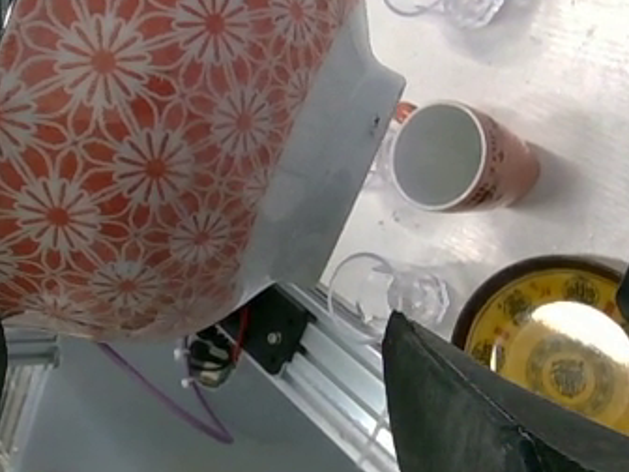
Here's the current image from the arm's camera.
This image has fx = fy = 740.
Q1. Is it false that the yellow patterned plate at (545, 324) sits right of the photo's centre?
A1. No

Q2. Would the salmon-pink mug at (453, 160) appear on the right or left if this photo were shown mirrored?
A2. Left

